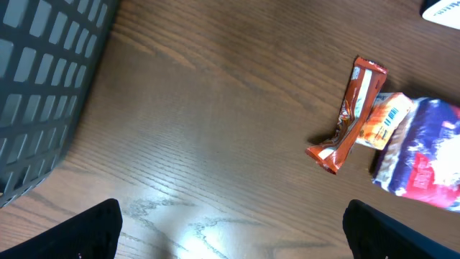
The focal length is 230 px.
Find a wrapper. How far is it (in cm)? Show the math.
Pixel: (417, 173)
Edge pixels: (415, 198), (442, 101)
Apparent span = sqrt((442 - 415)^2 + (198 - 101)^2) = 101 px
Actual span ≈ 13.3 cm
Distance from the camera = focal length * actual span / apparent span = 230 * 13.3 / 101 = 30.3 cm
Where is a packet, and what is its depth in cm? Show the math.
Pixel: (329, 153)
Edge pixels: (319, 164), (375, 64)
Apparent span = sqrt((375 - 319)^2 + (164 - 64)^2) = 115 px
Actual span ≈ 16.9 cm
Distance from the camera = focal length * actual span / apparent span = 230 * 16.9 / 115 = 33.8 cm
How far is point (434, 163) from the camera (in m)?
0.295
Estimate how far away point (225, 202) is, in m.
0.348
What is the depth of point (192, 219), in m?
0.347
